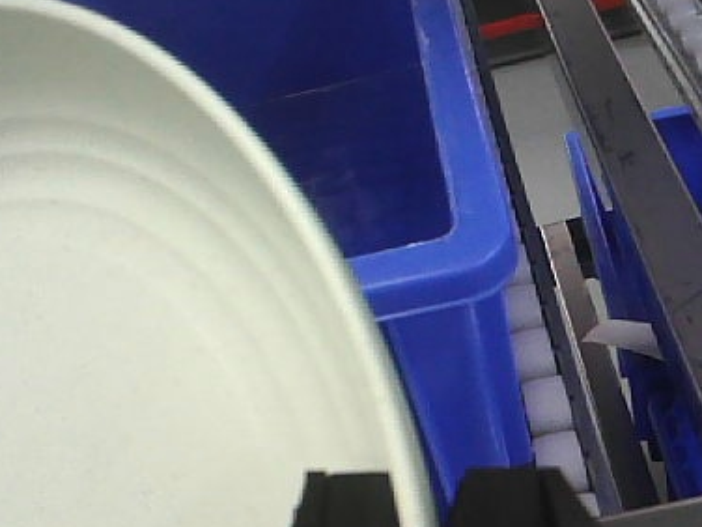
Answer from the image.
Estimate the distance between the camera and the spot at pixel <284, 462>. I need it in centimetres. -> Around 16 cm.
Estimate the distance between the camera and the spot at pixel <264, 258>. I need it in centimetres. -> Around 15 cm.
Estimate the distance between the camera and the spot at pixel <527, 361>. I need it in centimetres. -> Around 46 cm.
